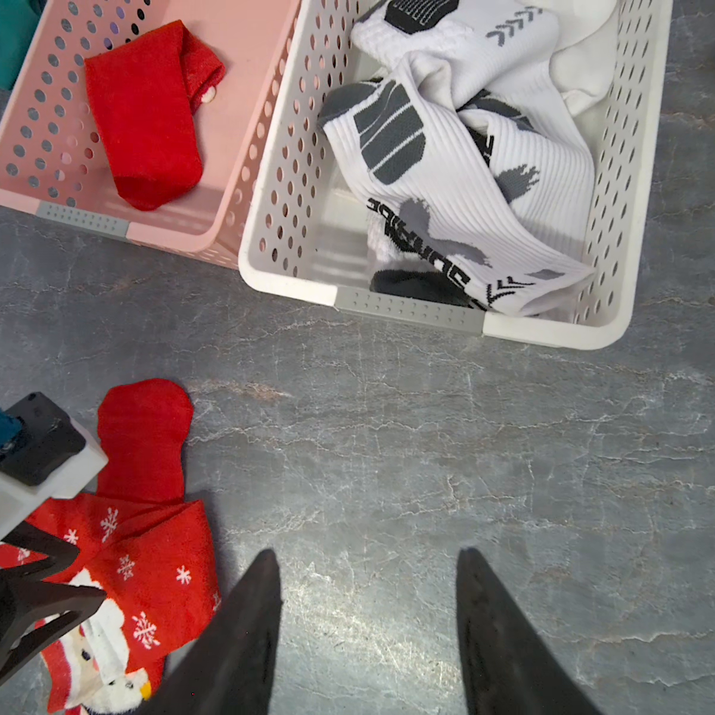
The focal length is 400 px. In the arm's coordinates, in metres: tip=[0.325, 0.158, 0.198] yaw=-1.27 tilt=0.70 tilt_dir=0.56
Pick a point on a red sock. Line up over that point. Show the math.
Red sock: pixel (149, 80)
Going straight down, the gripper lands at: (422, 486)
Offset right in the image ≈ -0.224 m
Offset up in the image ≈ 0.309 m
Image right, in the arm's axes = (cos(yaw), sin(yaw)) = (cos(-1.27), sin(-1.27)) = (0.296, -0.955)
Image up, in the arm's axes = (-sin(yaw), cos(yaw)) = (0.955, 0.296)
Move = offset right × image right + offset up × image up = -0.224 × (0.296, -0.955) + 0.309 × (0.955, 0.296) = (0.229, 0.305) m
Goal = tip + move = (0.325, 0.158) + (0.229, 0.305) = (0.554, 0.463) m
Length of the move = √(0.229² + 0.305²) = 0.381 m
Lined up before moving (within 0.02 m)? 0.381 ≥ 0.02, so no
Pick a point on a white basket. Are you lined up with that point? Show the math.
White basket: pixel (304, 239)
Going straight down, the gripper lands at: (422, 486)
Offset right in the image ≈ -0.082 m
Offset up in the image ≈ 0.165 m
Image right, in the arm's axes = (cos(yaw), sin(yaw)) = (cos(-1.27), sin(-1.27)) = (0.296, -0.955)
Image up, in the arm's axes = (-sin(yaw), cos(yaw)) = (0.955, 0.296)
Move = offset right × image right + offset up × image up = -0.082 × (0.296, -0.955) + 0.165 × (0.955, 0.296) = (0.133, 0.127) m
Goal = tip + move = (0.325, 0.158) + (0.133, 0.127) = (0.458, 0.285) m
Length of the move = √(0.133² + 0.127²) = 0.184 m
Lined up (within 0.02 m)? 0.184 ≥ 0.02, so no
